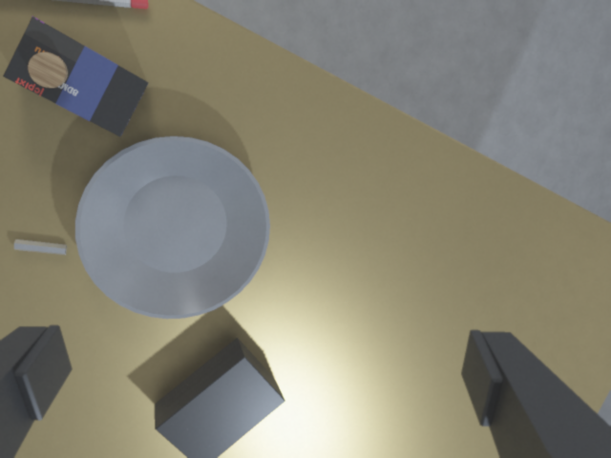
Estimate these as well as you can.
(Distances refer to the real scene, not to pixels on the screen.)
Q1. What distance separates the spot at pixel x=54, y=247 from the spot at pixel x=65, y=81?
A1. ~5 in

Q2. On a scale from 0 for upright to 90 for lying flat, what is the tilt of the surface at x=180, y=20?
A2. ~90°

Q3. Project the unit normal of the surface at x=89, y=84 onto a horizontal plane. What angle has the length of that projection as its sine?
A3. ~0°

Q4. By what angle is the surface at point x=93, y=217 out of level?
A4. ~39°

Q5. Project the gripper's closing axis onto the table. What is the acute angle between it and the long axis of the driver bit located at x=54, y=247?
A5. ~12°

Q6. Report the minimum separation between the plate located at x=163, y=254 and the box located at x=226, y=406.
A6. ~2 in

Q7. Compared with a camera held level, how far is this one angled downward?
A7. ~67°

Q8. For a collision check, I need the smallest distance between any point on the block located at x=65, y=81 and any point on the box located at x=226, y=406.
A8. ~8 in

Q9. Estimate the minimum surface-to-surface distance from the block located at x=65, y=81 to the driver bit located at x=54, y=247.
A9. ~4 in

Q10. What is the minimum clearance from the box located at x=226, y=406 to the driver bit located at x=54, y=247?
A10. ~6 in

